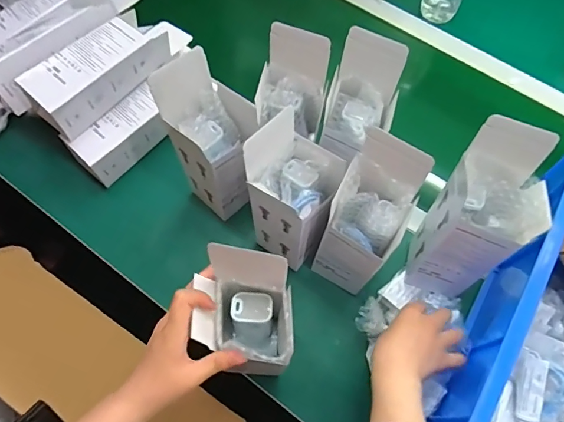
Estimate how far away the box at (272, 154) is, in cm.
50.4
